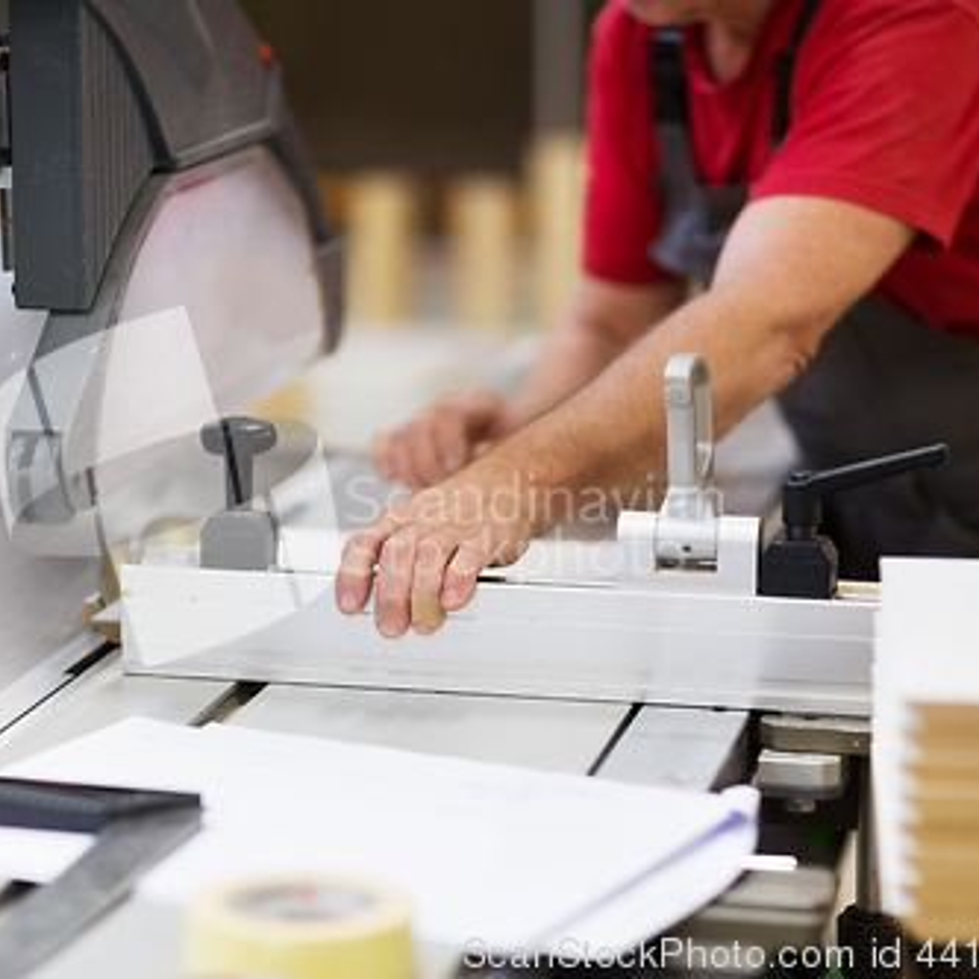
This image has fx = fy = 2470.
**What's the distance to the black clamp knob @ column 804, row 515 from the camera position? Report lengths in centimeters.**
130.8

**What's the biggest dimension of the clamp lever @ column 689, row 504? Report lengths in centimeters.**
12.4

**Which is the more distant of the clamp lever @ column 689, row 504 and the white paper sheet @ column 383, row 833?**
clamp lever

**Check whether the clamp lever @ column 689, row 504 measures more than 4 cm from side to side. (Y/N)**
Y

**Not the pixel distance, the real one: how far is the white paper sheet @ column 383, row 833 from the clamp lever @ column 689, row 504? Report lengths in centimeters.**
28.7

